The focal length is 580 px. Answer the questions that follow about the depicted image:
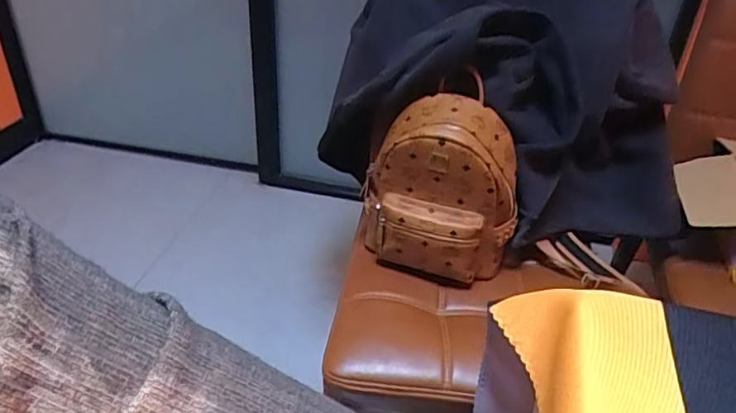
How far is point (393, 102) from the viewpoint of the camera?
0.797 meters

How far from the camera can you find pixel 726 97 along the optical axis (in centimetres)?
110.2

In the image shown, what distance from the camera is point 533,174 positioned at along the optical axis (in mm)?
891

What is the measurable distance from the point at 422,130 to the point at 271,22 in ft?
3.568

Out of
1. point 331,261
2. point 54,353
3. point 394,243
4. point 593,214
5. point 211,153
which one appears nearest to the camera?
point 54,353

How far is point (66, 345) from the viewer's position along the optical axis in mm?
171

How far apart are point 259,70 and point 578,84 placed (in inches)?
50.13

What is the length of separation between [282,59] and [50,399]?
1.650 metres

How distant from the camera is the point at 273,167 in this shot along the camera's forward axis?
1.992 m

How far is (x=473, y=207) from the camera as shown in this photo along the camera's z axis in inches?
32.01

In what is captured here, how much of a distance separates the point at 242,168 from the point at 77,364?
179.9 centimetres

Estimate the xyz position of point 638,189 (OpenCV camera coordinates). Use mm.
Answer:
(472, -30, 1010)

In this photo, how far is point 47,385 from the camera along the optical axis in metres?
0.166

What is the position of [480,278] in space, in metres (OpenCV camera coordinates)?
(0.177, 0.114, 0.916)

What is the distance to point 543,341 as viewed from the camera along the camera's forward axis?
444mm

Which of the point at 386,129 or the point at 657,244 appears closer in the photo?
the point at 386,129

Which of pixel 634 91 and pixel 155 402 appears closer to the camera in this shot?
pixel 155 402

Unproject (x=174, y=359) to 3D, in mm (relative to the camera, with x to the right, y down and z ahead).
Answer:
(-63, 50, 188)

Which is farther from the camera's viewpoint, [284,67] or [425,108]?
[284,67]

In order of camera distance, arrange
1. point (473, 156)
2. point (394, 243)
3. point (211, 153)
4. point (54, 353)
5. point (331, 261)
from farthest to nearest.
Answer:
point (211, 153) > point (331, 261) > point (394, 243) > point (473, 156) > point (54, 353)

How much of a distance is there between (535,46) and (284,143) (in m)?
1.207

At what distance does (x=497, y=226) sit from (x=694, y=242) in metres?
0.356

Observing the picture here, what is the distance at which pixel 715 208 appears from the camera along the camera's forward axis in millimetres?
996
